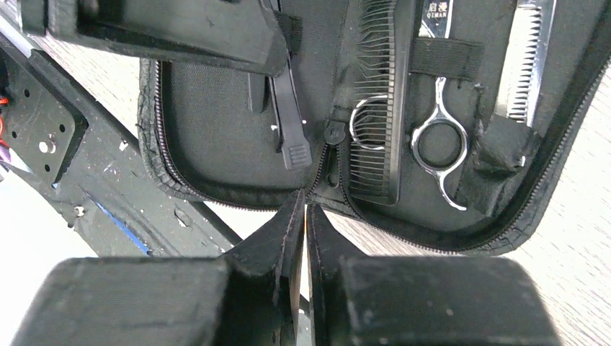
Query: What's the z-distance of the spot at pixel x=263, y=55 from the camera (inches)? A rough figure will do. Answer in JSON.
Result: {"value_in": 5}
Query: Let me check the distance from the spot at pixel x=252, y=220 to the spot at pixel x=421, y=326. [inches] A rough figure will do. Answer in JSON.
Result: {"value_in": 7}
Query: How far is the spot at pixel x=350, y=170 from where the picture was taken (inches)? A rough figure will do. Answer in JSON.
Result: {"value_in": 6}
